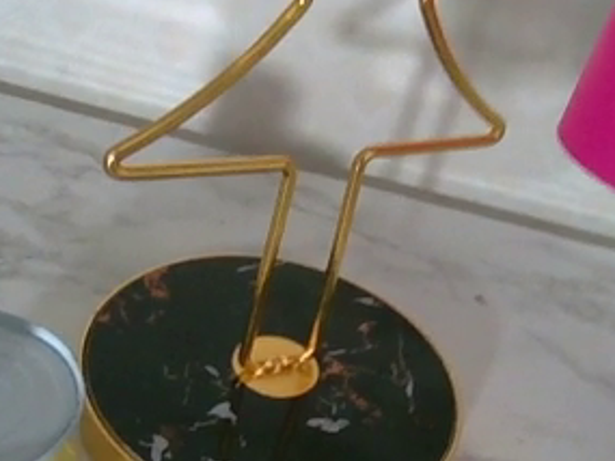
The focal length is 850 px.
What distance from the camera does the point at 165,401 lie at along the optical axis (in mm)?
311

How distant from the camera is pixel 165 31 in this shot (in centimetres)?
51.6

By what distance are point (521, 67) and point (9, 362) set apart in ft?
1.155

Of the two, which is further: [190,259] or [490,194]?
[490,194]

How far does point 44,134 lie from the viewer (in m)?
0.495

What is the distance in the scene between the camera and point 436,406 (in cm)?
34.0

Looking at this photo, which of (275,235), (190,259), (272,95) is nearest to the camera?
(275,235)

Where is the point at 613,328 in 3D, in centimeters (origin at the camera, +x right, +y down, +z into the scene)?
(16.5, 5.3, 45.3)

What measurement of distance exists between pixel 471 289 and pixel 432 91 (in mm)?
132

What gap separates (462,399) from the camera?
1.239 ft

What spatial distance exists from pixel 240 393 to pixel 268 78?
0.256 m

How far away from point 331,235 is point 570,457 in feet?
0.575

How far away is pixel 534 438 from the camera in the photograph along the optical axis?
1.204 feet

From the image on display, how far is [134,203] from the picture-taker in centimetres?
45.5

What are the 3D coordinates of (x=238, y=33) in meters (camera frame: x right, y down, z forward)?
(-0.042, -0.118, 0.511)

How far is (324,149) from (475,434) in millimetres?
239

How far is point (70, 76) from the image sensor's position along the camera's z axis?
0.539 m

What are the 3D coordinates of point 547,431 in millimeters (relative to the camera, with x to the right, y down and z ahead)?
(106, 89, 372)

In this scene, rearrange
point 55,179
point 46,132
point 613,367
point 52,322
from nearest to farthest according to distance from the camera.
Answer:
point 52,322 < point 613,367 < point 55,179 < point 46,132

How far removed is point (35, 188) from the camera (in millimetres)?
447

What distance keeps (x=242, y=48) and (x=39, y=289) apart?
21.0 centimetres

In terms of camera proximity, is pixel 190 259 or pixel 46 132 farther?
pixel 46 132

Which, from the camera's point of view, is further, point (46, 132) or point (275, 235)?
point (46, 132)
